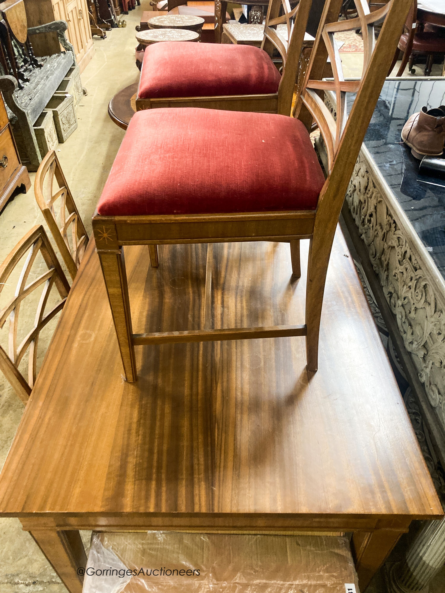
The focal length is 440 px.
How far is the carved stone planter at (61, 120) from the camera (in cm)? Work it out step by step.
Edge pixels: (54, 93), (71, 134)
Real span ≈ 28.9 cm
Apparent span = √((71 - 54)² + (134 - 93)²) = 44 px
Depth = focal length × real span / apparent span = 440 × 28.9 / 44 = 289.0 cm
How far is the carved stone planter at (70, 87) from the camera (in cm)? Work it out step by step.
Edge pixels: (72, 66), (75, 106)
Real span ≈ 30.1 cm
Apparent span = √((75 - 72)² + (106 - 66)²) = 40 px
Depth = focal length × real span / apparent span = 440 × 30.1 / 40 = 331.1 cm
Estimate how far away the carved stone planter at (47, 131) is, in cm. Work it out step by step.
Edge pixels: (49, 110), (42, 158)
Real span ≈ 28.9 cm
Apparent span = √((49 - 42)² + (158 - 110)²) = 49 px
Depth = focal length × real span / apparent span = 440 × 28.9 / 49 = 259.5 cm
